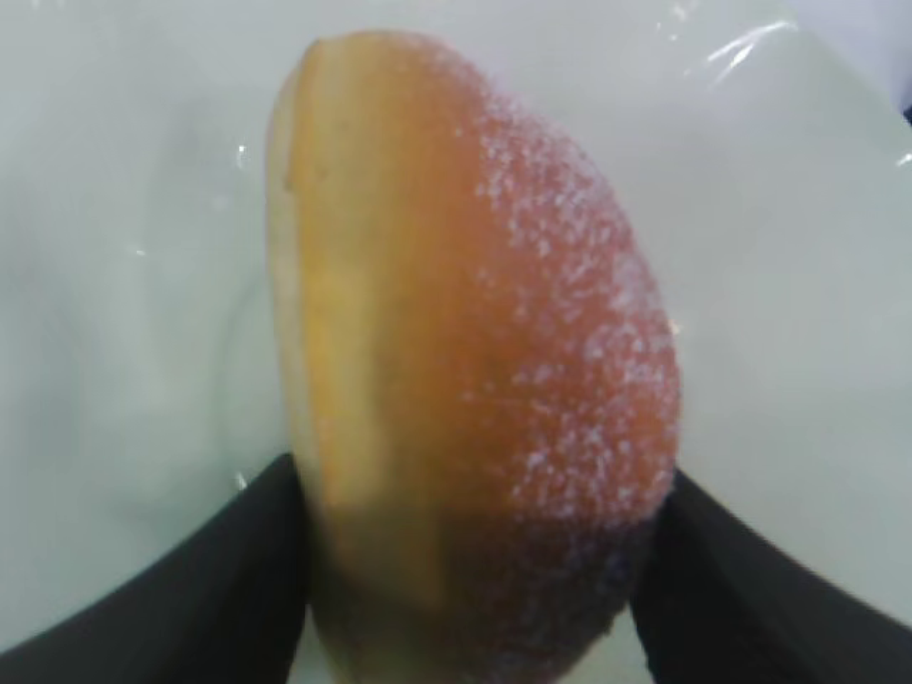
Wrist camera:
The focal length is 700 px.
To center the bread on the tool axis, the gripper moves 1 millimeter right and 36 millimeters up.
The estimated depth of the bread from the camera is 85 millimeters.
